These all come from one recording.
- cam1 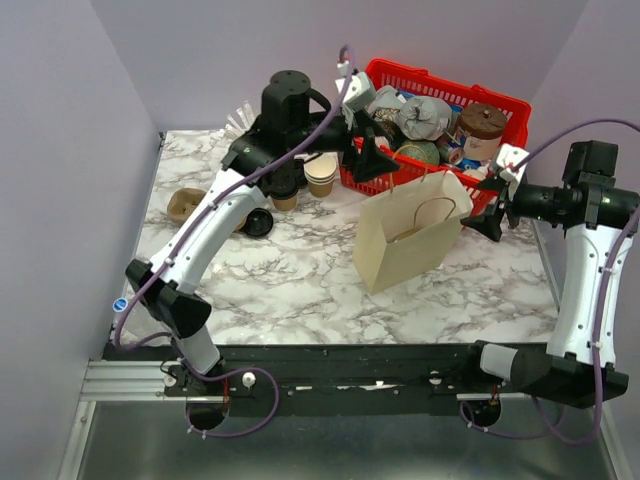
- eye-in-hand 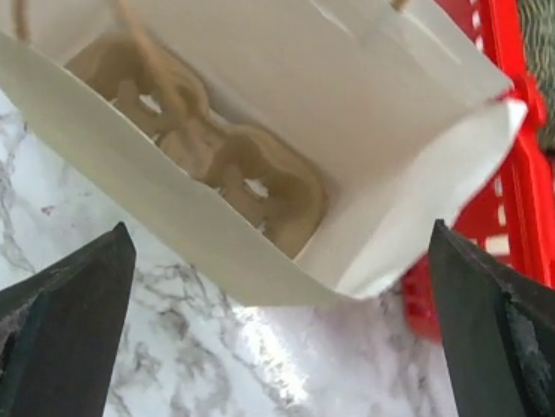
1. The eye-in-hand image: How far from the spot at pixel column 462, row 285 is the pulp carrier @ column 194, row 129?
Approx. 345 millimetres.
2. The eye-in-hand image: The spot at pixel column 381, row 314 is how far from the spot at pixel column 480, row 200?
Approx. 187 millimetres.
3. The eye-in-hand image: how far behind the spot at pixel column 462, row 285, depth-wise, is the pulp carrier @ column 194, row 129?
Approx. 321 millimetres.
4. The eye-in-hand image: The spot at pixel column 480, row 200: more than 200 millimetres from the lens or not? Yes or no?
Yes.
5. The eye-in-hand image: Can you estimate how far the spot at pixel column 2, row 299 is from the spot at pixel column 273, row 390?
Approx. 378 millimetres.
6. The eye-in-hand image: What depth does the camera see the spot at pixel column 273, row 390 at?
Approx. 460 millimetres.
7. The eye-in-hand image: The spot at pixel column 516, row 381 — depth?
Approx. 91 millimetres.
